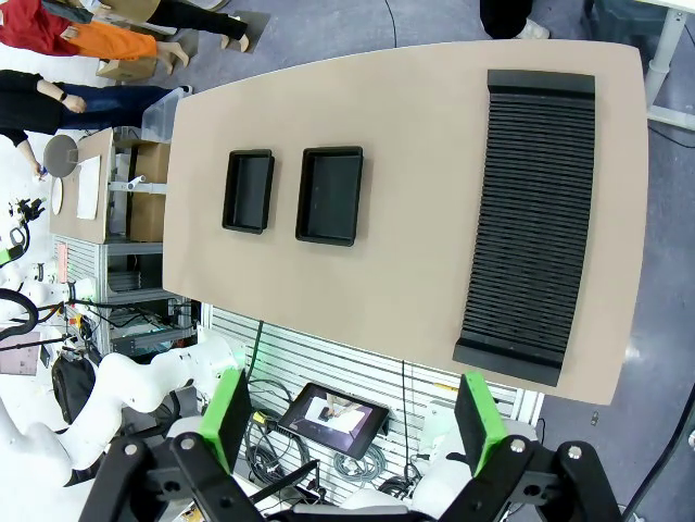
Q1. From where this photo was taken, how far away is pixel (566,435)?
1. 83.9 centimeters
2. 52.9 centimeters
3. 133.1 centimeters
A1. 3. 133.1 centimeters

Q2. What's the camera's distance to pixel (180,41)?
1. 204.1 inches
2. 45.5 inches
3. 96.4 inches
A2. 3. 96.4 inches

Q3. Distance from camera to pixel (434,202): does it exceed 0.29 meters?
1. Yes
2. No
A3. 1. Yes

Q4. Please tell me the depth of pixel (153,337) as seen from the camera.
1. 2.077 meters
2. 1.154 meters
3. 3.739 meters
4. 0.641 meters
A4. 1. 2.077 meters

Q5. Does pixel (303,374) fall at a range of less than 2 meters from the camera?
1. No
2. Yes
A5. 2. Yes

